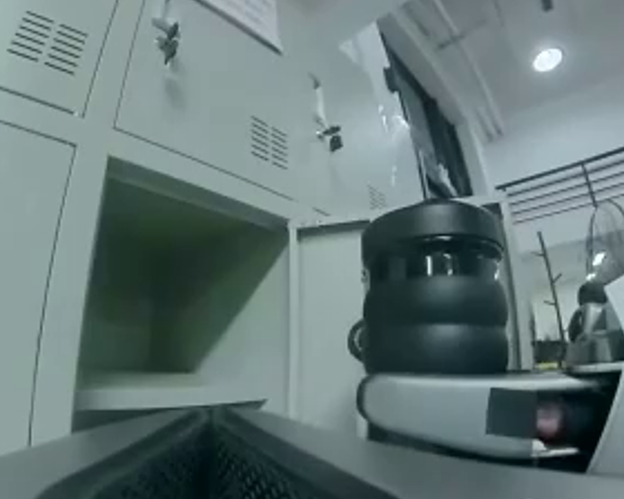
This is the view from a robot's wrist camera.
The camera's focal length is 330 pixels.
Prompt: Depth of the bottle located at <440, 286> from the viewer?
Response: 18.0cm.

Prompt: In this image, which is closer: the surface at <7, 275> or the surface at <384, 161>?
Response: The surface at <7, 275>.

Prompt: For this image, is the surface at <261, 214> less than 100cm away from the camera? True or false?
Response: True.

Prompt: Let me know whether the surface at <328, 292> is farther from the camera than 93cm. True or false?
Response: False.

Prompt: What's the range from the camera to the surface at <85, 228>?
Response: 23.3cm.

